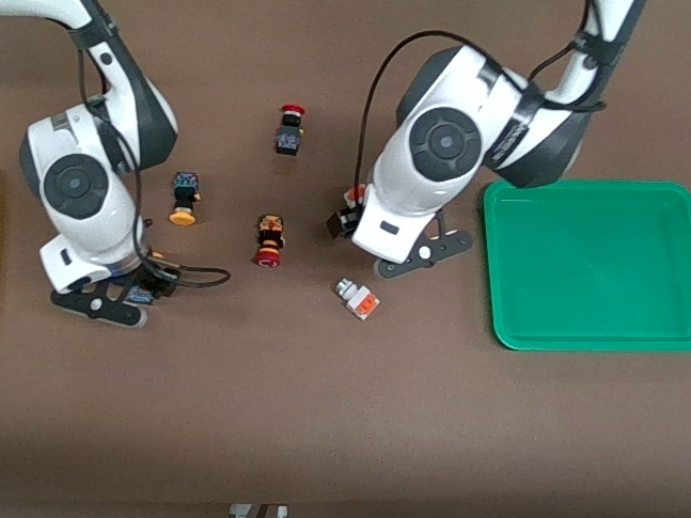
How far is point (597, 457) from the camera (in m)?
0.98
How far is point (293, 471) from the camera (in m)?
0.98
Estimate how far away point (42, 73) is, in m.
1.19
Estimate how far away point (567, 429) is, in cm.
100.0
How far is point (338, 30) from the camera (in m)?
1.21
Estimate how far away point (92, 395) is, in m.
1.01
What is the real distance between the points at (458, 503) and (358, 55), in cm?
71.7
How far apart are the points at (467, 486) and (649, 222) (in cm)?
50.2
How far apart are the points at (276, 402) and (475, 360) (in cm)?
30.2
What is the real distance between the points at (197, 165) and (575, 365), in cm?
65.3
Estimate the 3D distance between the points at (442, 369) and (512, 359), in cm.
10.4
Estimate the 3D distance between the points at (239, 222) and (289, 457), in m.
0.36
